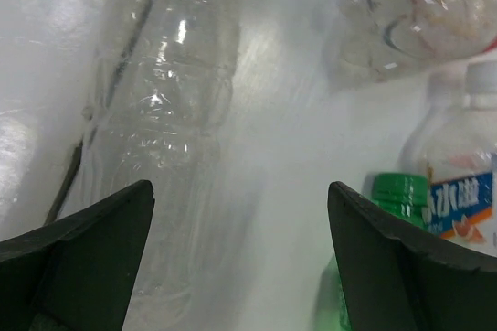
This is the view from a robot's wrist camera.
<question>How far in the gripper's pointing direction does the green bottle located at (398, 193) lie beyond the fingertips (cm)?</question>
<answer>~3.3 cm</answer>
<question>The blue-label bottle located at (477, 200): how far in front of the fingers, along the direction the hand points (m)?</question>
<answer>~0.019 m</answer>
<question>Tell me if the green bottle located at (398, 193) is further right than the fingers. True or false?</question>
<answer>true</answer>
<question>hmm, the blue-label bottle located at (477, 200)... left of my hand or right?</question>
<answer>right</answer>
